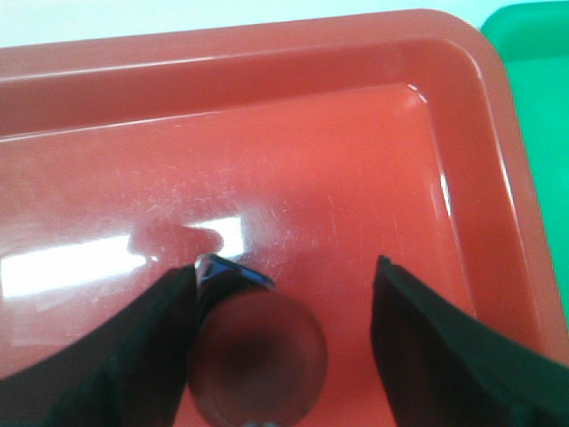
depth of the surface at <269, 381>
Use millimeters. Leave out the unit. 108
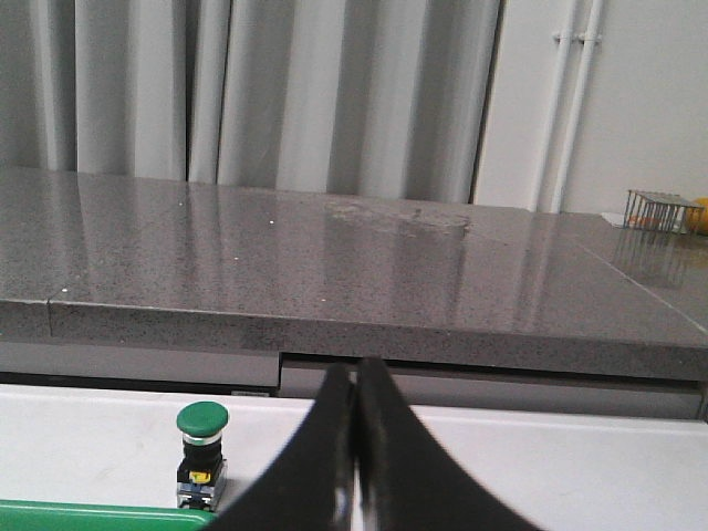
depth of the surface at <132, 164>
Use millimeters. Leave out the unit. 1135
